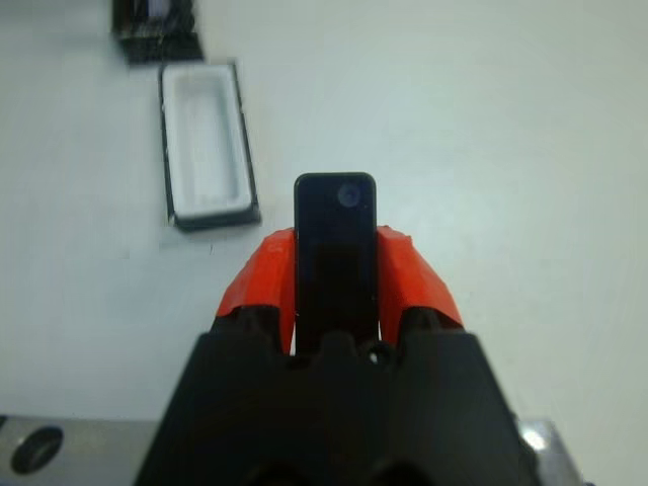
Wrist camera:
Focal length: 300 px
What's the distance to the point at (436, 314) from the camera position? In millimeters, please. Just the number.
73

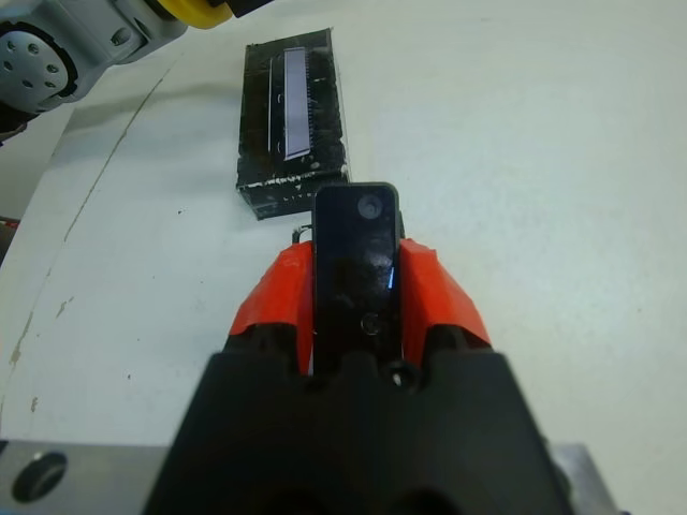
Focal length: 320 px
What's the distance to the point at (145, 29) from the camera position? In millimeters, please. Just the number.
174

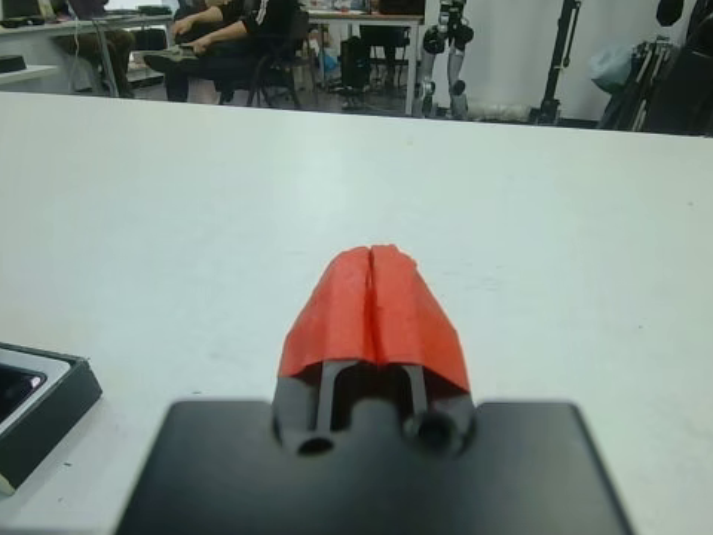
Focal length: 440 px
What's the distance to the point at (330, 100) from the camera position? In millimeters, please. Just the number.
3495

